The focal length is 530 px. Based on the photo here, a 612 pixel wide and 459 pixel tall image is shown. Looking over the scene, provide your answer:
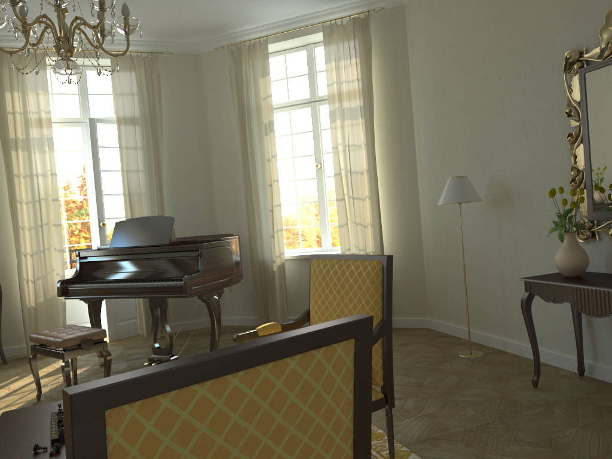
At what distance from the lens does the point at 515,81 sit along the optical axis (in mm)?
4279

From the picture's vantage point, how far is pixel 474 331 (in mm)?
5026

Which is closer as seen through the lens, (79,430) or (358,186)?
(79,430)

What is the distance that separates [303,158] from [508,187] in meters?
2.81

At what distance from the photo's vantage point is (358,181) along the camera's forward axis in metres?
5.79

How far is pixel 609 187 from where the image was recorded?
11.5 feet

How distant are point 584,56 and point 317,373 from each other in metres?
3.47

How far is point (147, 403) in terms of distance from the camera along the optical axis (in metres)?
0.89

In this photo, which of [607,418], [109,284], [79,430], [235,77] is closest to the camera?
[79,430]

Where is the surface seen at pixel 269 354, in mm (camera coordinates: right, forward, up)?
(-71, 1037, -245)

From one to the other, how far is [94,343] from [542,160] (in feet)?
12.5

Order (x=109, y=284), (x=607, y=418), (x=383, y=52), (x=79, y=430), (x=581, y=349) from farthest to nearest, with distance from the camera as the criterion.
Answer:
1. (x=383, y=52)
2. (x=109, y=284)
3. (x=581, y=349)
4. (x=607, y=418)
5. (x=79, y=430)

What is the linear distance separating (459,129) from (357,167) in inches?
47.6

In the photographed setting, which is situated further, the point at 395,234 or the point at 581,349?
the point at 395,234

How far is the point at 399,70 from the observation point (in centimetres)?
573

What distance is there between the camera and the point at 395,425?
325cm

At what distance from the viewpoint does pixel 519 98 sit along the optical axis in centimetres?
426

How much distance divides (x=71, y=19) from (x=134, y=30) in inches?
137

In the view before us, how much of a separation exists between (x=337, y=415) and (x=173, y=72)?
20.4 ft

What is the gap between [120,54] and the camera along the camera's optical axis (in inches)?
108

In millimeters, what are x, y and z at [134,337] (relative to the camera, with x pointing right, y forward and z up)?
(-2116, 6526, -1328)

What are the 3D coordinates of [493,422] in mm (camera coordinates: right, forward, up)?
(1124, 3170, -1156)

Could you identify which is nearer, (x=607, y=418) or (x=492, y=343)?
(x=607, y=418)
